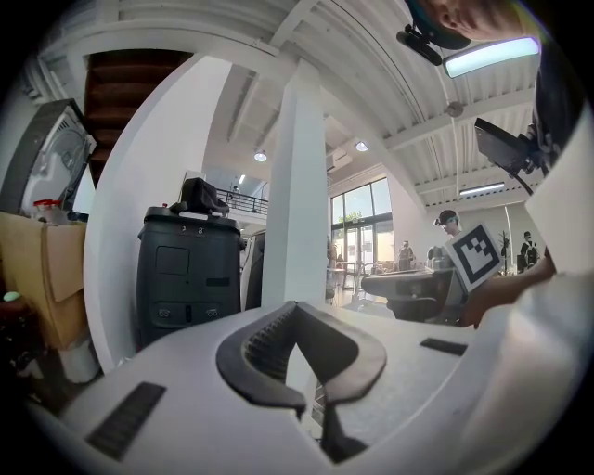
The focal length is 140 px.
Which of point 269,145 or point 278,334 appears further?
point 269,145

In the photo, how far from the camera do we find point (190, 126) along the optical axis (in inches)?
40.45

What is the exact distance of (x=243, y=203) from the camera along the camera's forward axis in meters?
5.81

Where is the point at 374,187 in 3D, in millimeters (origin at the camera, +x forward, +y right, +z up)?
(5277, 3290, 2014)

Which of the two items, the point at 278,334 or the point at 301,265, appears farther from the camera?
the point at 301,265

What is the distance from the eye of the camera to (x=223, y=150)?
485.1 centimetres

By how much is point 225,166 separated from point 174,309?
601.5 cm

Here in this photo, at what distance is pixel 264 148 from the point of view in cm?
539.6

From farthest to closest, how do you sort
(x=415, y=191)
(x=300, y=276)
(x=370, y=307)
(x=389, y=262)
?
(x=389, y=262), (x=415, y=191), (x=370, y=307), (x=300, y=276)

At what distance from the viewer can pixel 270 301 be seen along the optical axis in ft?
1.84

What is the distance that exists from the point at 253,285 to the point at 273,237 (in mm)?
594

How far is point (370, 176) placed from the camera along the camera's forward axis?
516.8cm

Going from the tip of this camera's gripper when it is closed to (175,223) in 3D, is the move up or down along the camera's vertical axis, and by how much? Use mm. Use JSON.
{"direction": "up", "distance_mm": 111}

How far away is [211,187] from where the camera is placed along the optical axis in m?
0.74

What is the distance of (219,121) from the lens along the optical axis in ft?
13.02

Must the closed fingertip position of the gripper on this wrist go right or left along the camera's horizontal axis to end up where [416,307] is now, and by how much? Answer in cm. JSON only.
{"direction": "right", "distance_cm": 15.7}

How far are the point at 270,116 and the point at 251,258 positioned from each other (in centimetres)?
543.5

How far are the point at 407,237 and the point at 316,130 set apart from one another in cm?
510.8

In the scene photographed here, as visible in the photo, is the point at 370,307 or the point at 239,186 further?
the point at 239,186

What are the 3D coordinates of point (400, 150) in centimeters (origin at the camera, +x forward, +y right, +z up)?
(180.6, 174.1, 142.2)

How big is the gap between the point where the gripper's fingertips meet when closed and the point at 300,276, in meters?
0.41

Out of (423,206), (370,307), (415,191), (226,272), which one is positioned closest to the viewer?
(226,272)

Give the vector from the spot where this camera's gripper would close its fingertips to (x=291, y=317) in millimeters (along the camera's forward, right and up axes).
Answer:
(-16, -11, -7)

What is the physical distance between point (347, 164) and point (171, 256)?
21.953 feet

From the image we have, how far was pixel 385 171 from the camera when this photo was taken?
470.4 centimetres

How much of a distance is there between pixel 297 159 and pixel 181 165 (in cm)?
148.8

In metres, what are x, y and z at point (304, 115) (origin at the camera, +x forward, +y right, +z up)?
(0.623, 0.048, 0.654)
